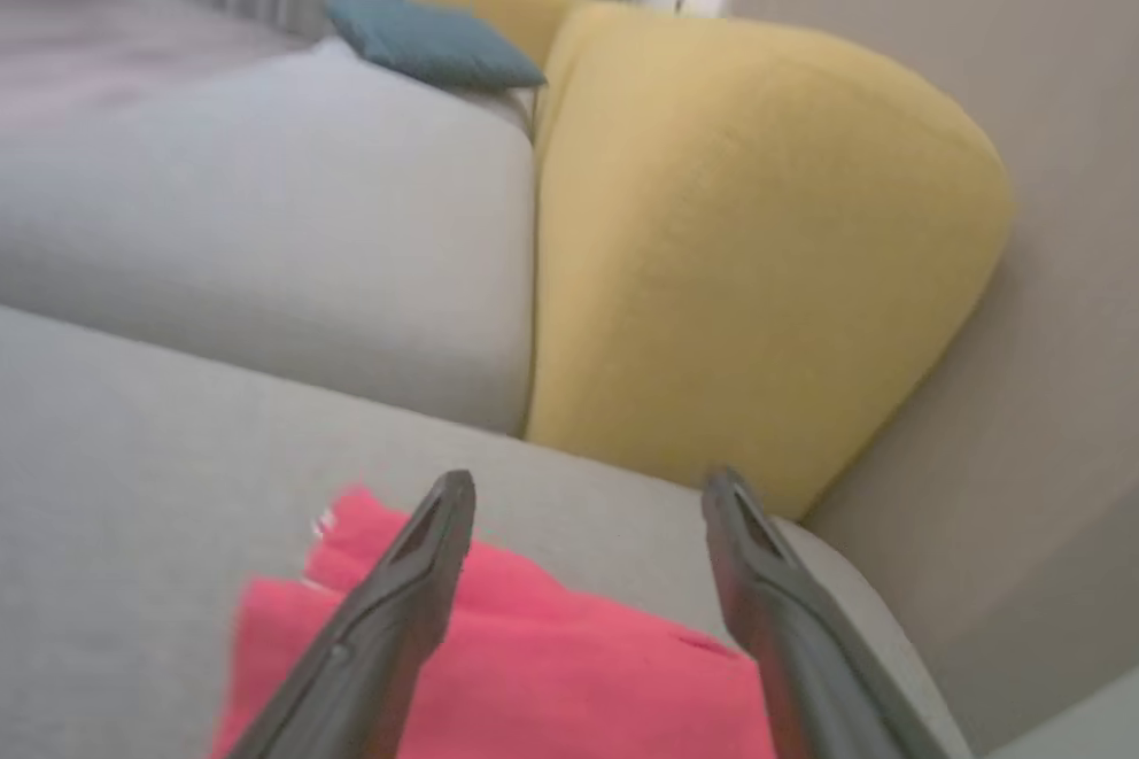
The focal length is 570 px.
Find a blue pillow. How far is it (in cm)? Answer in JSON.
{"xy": [424, 40], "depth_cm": 131.8}
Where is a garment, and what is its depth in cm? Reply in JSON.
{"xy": [587, 706], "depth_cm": 17.3}
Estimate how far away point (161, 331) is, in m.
0.47
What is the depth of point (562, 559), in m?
0.33
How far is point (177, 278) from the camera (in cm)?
46.5
